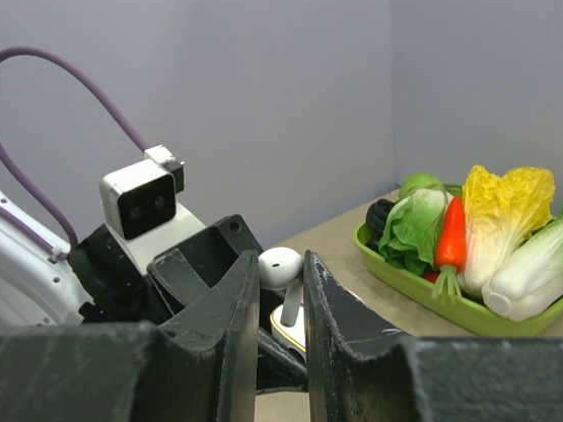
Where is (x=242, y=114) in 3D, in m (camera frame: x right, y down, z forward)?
(-0.076, -0.192, 0.794)

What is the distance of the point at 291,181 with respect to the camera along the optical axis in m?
0.905

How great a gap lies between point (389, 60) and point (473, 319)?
61.4cm

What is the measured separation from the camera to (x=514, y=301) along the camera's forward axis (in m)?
0.481

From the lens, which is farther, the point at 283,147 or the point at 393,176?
the point at 393,176

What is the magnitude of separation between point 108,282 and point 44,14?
494mm

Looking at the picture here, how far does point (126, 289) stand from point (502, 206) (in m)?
0.516

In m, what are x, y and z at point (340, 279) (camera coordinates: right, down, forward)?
(0.113, 0.131, 0.762)

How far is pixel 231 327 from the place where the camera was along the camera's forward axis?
78 mm

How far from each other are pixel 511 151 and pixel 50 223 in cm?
84.6

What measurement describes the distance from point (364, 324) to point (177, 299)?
7.05 inches

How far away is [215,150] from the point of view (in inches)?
31.22

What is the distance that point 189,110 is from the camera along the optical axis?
0.742 meters

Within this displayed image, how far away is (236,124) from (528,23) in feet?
1.739

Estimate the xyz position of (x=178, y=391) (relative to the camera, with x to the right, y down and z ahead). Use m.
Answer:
(-0.011, 0.019, 0.042)

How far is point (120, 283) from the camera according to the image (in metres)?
0.315

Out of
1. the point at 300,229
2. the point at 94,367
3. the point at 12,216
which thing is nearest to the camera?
the point at 94,367

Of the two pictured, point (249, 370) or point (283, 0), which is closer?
point (249, 370)

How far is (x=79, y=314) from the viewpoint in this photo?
0.353m

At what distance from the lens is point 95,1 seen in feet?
2.015

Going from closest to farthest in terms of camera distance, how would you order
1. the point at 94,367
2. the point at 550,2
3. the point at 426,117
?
the point at 94,367, the point at 550,2, the point at 426,117

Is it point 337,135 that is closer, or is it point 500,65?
point 500,65

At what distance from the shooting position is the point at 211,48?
0.721 metres
